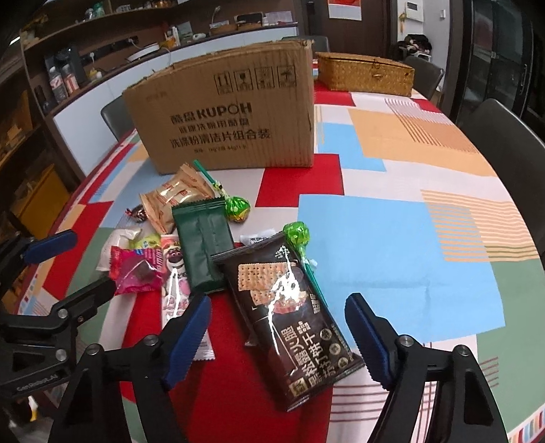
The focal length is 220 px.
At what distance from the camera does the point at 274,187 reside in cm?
25.5

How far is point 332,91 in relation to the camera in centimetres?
47.7

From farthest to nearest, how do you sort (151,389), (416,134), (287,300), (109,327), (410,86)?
(410,86)
(416,134)
(109,327)
(287,300)
(151,389)

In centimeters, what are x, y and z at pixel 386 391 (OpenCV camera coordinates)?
(8.2, 12.0, 10.6)

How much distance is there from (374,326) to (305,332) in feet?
0.197

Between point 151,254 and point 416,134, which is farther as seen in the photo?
point 416,134

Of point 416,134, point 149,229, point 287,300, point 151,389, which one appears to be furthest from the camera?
point 416,134

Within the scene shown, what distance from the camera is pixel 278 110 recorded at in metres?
0.210

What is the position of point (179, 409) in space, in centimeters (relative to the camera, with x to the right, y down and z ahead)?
(-7.4, 14.3, 11.2)

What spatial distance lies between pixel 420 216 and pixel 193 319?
23.3cm

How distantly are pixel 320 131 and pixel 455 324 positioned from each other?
0.324 metres

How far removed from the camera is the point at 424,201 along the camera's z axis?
0.704 ft

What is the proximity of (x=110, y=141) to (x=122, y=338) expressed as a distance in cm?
117.7

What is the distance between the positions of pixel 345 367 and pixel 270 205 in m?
0.172

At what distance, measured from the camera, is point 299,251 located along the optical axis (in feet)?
0.591

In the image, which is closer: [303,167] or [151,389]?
[151,389]

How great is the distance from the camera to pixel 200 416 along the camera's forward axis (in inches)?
4.27

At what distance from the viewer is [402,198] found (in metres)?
0.221

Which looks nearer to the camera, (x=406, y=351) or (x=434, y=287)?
(x=406, y=351)

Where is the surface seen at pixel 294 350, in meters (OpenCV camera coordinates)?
(0.013, 0.079, 0.119)

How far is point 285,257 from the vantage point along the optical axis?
16.0 cm

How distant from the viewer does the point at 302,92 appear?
0.191m

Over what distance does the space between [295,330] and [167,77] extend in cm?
27.1
